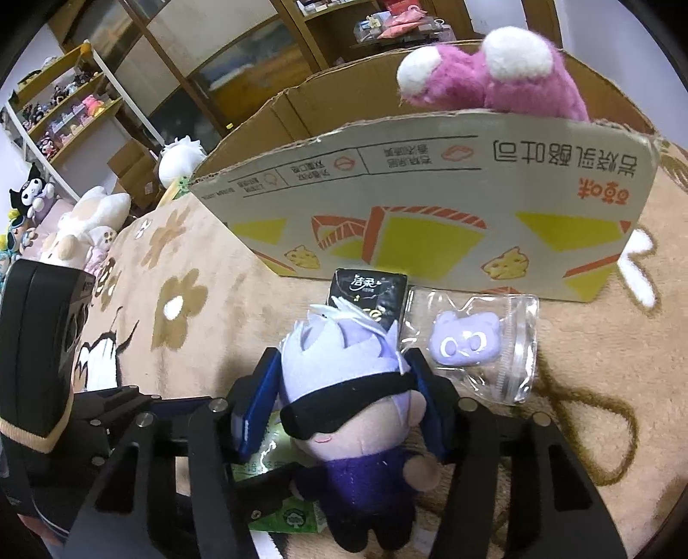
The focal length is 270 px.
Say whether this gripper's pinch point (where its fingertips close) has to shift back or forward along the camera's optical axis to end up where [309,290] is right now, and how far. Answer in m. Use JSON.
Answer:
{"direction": "forward", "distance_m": 0.069}

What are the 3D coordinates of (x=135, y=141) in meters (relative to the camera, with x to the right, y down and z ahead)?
(-1.029, -0.713, 0.865)

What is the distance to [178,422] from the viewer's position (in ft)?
0.215

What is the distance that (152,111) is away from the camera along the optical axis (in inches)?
42.39

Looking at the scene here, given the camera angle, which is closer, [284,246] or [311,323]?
[311,323]

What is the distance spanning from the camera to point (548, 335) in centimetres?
11.0

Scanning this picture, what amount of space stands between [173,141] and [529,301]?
80.77 inches

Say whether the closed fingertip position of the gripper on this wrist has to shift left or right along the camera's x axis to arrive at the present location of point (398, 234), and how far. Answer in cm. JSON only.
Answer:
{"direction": "right", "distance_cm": 2.5}

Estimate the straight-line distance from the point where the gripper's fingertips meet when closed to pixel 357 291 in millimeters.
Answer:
42

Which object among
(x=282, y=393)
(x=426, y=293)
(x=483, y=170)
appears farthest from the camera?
(x=426, y=293)

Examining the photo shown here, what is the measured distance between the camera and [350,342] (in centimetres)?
9.4

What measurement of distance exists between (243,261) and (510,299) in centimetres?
23.5

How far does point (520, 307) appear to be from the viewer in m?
0.124

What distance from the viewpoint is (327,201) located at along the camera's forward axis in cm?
11.7

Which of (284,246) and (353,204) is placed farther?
(284,246)

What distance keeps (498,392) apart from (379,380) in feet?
0.237

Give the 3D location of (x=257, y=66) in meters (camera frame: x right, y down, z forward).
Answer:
(-0.434, -1.111, 0.956)

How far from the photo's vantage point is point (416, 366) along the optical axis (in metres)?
0.097

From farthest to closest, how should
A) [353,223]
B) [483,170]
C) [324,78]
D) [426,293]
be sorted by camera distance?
[324,78] > [426,293] > [353,223] > [483,170]

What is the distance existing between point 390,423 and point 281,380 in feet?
0.148

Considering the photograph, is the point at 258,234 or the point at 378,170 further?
the point at 258,234

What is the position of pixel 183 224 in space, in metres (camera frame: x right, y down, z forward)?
(-0.285, -0.109, 0.405)

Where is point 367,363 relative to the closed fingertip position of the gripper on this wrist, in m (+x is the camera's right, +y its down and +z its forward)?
(0.007, -0.009, -0.039)

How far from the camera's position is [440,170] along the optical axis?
0.265ft

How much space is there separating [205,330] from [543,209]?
0.874 feet

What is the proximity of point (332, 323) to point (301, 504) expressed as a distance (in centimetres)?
9.5

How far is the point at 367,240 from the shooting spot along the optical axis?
0.134 m
